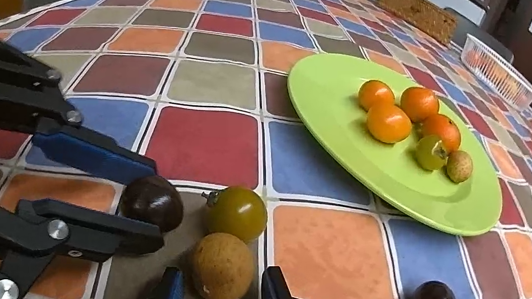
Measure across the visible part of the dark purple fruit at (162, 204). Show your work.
Real size ~ 2.8 cm
Endpoints: (124, 188), (183, 213)
Size in pixels = sqrt((183 - 124)**2 + (213 - 188)**2) = 64 px
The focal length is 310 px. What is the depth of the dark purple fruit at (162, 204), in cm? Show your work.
Distance = focal length * real size / size in pixels = 310 * 2.8 / 64 = 13.6 cm
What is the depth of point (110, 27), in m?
0.299
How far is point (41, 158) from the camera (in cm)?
16.4
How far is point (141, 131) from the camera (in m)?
0.189
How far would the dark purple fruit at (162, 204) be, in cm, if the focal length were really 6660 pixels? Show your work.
Distance = focal length * real size / size in pixels = 6660 * 2.8 / 64 = 291.4 cm
